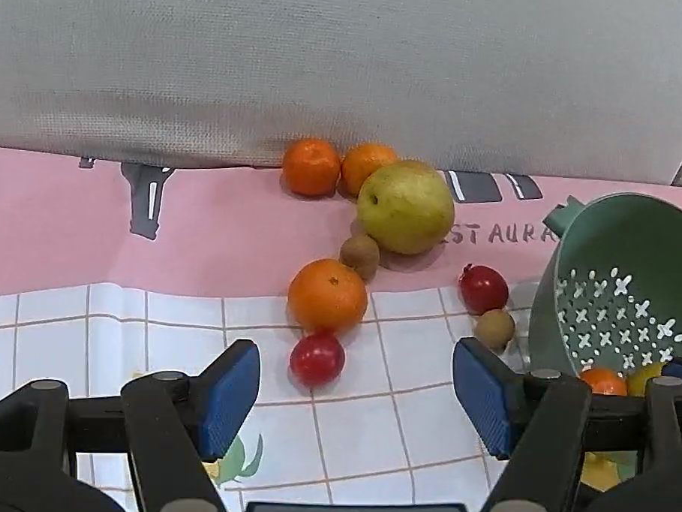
- Starting at the green colander at pixel column 638, row 287 in the picture, which direction, left or right, leads horizontally to the small brown kiwi at pixel column 359, row 253? Return JSON.
- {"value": "left"}
- To crop this photo so the green colander at pixel column 638, row 287 stays in but the red cherry tomato at pixel column 316, row 358 is cut off, which side should I trim from, left or right? Return JSON.
- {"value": "left"}
- If you pan a magnifier downward starting at the photo's top edge, which of the small brown kiwi at pixel column 359, row 253 or the red cherry tomato at pixel column 316, row 358 does it pass over first? Return JSON.
- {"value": "the small brown kiwi"}
